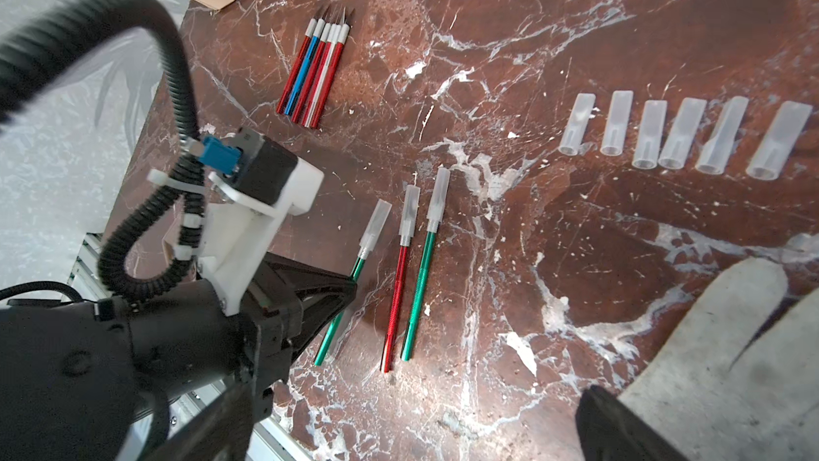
Toward the glove located at <748, 371>: must the bare knives located at <315, 71> shift left or right in the frame?
Answer:
Right
Which way does the bare knives located at <315, 71> have to go in the picture to reach the glove located at <748, 371>? Up or down?
Answer:
Down
The bare knives located at <315, 71> doesn't move, so does the glove located at <748, 371> have to travel farther from the camera or closer to the camera to get to it?
Answer:
Farther
